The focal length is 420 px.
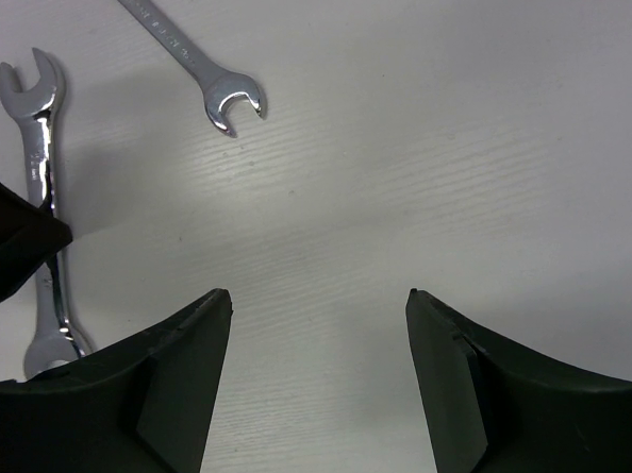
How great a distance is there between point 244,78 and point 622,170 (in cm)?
20.7

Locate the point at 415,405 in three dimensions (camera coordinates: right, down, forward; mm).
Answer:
(56, 94, 232)

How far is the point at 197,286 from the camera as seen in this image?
25.1cm

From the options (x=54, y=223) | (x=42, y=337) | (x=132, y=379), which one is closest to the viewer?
(x=132, y=379)

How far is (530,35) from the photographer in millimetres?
217

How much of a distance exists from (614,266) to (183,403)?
0.219 meters

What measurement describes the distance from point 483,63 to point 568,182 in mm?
77

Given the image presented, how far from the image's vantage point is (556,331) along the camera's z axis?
21.9 centimetres

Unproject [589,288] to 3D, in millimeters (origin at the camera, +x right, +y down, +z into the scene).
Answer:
(143, 27, 215)

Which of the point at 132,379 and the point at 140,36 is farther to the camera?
the point at 140,36

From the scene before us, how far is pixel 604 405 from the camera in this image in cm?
4.5

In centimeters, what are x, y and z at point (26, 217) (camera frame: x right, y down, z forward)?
(-15.8, -1.0, 22.6)

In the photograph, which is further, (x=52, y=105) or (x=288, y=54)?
(x=52, y=105)

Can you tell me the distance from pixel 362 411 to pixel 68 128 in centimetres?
24.9

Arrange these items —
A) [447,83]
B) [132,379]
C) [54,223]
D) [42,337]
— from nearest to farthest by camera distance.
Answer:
[132,379] < [447,83] < [54,223] < [42,337]

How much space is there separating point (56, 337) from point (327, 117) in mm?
220

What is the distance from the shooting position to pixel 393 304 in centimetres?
23.2

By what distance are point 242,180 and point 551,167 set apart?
0.168 metres

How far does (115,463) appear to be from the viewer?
0.069 meters

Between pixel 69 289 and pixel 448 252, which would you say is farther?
pixel 69 289

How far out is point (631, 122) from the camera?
210mm

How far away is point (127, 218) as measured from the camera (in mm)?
258

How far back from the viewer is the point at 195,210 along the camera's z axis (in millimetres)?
250
